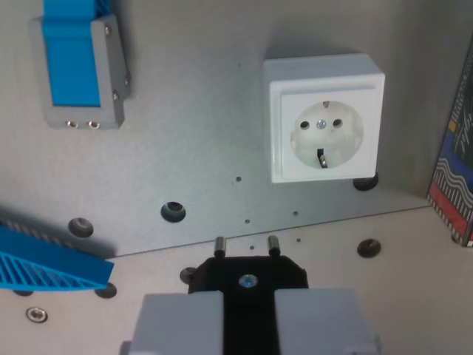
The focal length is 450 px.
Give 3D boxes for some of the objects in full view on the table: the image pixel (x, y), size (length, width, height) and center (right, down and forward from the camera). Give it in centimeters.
- grey plastic holder: [113, 78]; [6.1, 4.2, 4.1]; [-8.7, -6.3, 26.2] cm
- white power socket: [324, 113]; [6.1, 6.1, 5.2]; [4.9, -3.8, 26.9] cm

